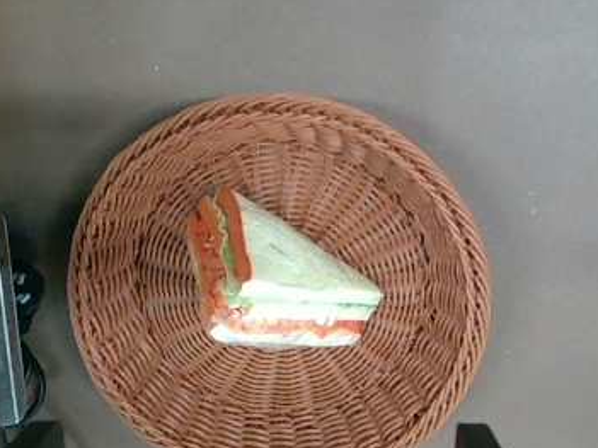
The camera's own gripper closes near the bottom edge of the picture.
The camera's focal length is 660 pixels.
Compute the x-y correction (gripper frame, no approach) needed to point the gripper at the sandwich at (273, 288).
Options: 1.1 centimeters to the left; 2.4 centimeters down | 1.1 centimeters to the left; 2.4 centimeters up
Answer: 1.1 centimeters to the left; 2.4 centimeters down
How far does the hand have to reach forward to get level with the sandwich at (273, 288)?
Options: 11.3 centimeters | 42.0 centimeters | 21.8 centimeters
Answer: 21.8 centimeters
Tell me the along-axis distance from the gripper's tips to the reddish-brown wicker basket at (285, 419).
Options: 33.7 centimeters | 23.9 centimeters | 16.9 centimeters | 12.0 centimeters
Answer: 33.7 centimeters
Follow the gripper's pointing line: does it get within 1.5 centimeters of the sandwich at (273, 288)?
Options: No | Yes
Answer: No
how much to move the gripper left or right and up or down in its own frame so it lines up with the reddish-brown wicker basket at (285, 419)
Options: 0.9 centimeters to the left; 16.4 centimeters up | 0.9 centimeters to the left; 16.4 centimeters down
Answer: 0.9 centimeters to the left; 16.4 centimeters down
